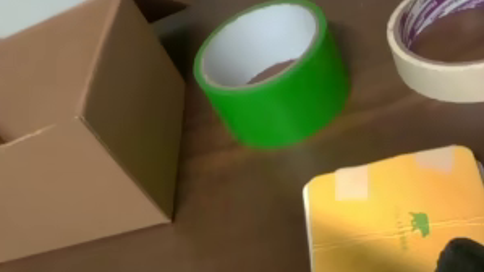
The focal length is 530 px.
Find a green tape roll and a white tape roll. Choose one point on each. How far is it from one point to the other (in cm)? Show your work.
Green tape roll: at (277, 107), depth ≈ 30.5 cm
White tape roll: at (476, 70), depth ≈ 26.8 cm
Difference in the image plane ≈ 9.8 cm
Depth difference = 30.5 − 26.8 = 3.7 cm
Distance = √(difference in the image plane² + depth difference²) = √(9.8² + 3.7²) = 10.5 cm
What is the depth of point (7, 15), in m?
0.670
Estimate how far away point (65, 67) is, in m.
0.421
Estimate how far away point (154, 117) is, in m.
0.353
